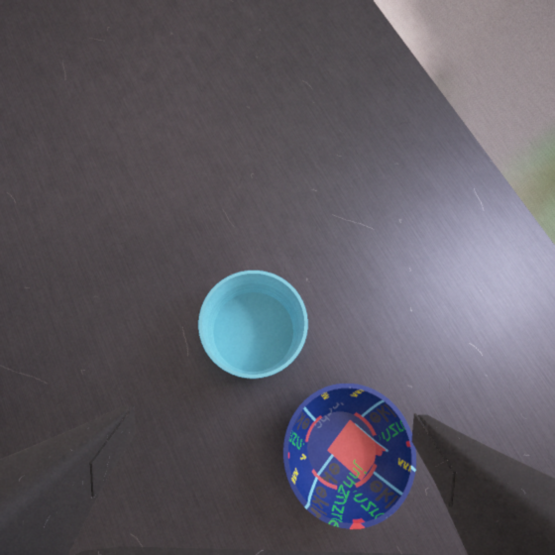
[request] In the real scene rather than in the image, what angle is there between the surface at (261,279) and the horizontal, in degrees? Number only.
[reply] 84
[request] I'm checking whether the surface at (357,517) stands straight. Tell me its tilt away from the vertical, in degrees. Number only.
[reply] 21
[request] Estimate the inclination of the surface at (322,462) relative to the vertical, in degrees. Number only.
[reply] 90
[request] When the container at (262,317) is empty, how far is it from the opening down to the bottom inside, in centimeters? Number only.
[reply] 4
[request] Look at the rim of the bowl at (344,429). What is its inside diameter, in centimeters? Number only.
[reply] 8
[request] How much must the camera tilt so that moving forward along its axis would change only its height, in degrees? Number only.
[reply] 18
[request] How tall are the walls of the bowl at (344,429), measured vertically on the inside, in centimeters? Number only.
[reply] 3
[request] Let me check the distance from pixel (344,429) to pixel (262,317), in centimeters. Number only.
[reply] 11
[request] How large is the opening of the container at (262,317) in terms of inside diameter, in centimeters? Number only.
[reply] 7
